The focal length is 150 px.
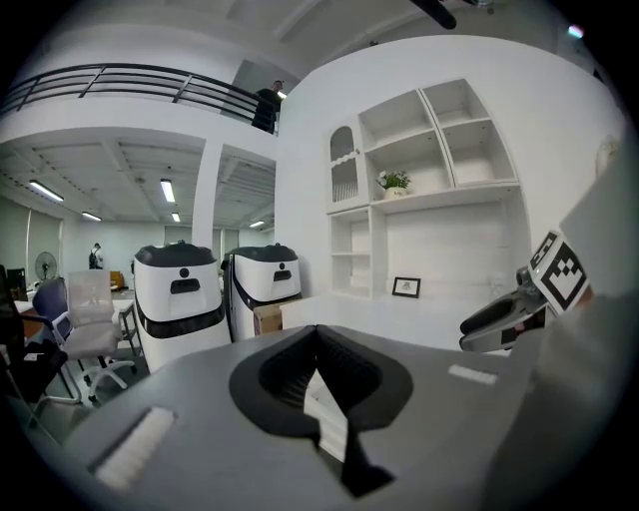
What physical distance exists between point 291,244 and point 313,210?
1.560 feet

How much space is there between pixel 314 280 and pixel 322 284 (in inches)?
4.71

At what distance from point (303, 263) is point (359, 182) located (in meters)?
0.977

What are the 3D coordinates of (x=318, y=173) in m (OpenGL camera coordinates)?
(0.020, 0.769, -1.347)

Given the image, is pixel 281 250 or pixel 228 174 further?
pixel 228 174

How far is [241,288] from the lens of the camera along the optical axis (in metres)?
1.028

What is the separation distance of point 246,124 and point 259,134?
23.1cm

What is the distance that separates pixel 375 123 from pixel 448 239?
87.1 cm

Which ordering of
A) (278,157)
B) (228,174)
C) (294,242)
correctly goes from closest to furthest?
(294,242) → (278,157) → (228,174)

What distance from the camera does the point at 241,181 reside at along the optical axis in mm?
2721

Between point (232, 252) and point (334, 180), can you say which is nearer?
point (334, 180)

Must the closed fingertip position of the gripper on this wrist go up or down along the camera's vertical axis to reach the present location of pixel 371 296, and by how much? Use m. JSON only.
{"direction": "down", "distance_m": 0.172}

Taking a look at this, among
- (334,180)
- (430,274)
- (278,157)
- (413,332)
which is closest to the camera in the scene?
(413,332)

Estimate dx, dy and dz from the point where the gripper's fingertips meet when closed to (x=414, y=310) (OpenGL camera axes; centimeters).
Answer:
(41.6, -19.5, -44.6)

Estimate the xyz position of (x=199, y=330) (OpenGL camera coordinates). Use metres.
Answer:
(-0.683, -0.457, -0.695)

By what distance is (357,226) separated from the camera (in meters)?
1.060

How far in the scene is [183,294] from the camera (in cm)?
66.0

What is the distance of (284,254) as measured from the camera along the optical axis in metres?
1.187

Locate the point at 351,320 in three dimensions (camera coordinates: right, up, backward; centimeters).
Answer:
(13.5, -25.5, -52.8)

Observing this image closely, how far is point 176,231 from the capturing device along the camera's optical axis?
4.440 m

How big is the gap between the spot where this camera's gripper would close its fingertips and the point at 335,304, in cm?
64.2

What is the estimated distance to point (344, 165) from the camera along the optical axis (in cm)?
82.3

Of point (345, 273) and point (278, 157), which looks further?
point (278, 157)

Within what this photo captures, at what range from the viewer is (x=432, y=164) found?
26.44 inches

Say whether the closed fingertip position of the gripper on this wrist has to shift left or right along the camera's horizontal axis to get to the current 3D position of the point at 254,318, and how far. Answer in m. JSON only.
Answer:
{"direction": "left", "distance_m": 0.379}

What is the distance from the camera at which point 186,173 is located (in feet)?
6.840

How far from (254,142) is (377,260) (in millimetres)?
2147
